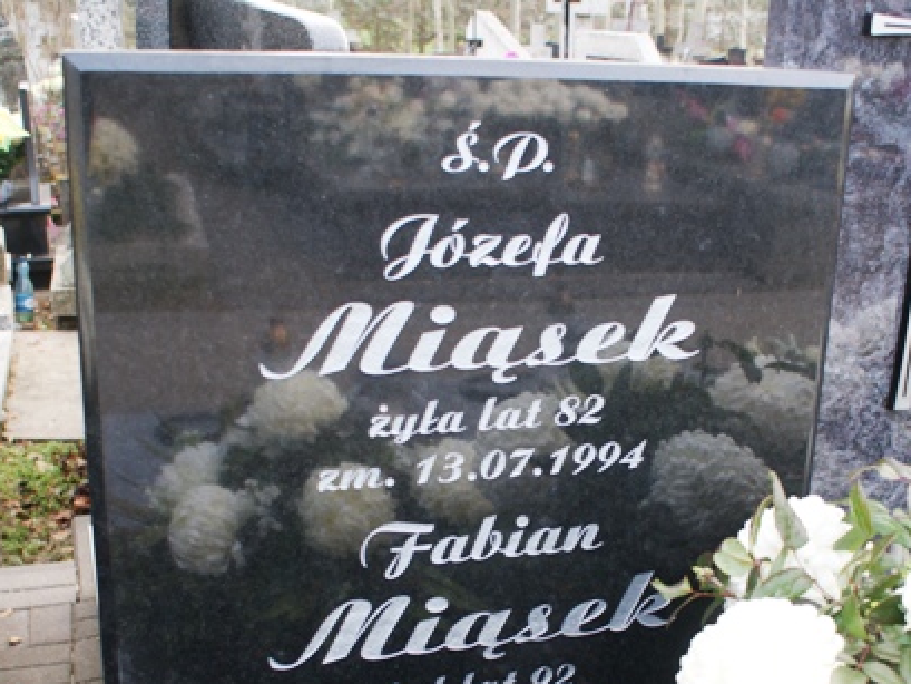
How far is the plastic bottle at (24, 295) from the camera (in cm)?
543.0
